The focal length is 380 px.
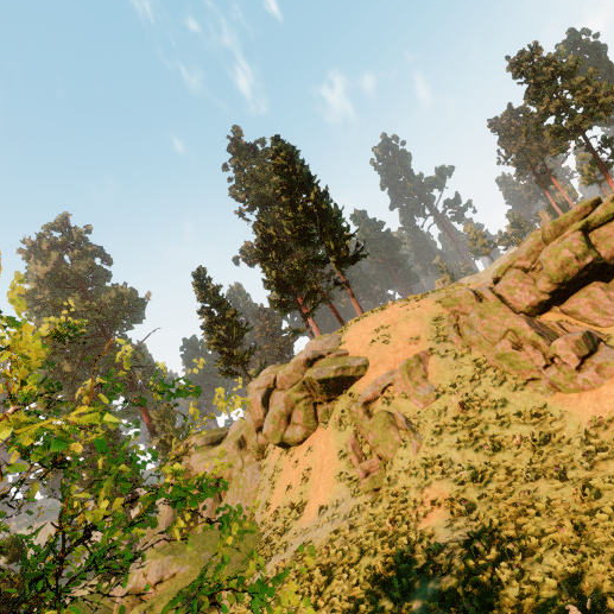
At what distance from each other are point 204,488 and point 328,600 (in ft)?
31.1

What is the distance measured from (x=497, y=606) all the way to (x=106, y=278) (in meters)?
80.2

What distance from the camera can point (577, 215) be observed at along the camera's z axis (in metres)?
16.6

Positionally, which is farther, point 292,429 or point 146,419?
point 146,419

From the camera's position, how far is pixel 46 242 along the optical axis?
73.4 meters

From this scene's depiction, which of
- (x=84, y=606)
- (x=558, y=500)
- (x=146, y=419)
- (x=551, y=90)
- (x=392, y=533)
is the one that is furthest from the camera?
(x=146, y=419)

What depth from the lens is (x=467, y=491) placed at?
11.7 metres

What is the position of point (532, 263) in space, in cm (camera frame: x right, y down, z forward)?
(1037, -199, 1705)

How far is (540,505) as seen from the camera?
961 cm

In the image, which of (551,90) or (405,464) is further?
(551,90)

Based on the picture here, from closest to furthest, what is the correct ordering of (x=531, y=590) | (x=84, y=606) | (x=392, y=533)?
(x=531, y=590)
(x=392, y=533)
(x=84, y=606)

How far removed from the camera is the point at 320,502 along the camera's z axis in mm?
16515

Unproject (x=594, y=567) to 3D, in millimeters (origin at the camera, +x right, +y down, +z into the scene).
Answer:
(5753, 5205, 7217)

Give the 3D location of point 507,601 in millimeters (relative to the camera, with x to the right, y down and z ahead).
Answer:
(4233, 6204, 7651)

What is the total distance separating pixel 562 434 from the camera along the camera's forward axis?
11.1 m

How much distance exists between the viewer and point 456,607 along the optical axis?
809 centimetres

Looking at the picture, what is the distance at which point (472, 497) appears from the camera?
11400mm

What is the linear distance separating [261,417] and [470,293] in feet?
49.7

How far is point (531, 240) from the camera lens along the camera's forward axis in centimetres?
1738

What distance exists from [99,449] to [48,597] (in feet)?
9.20

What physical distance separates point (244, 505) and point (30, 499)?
924 inches

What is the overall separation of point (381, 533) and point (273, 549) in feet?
21.1

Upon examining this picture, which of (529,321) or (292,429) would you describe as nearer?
(529,321)
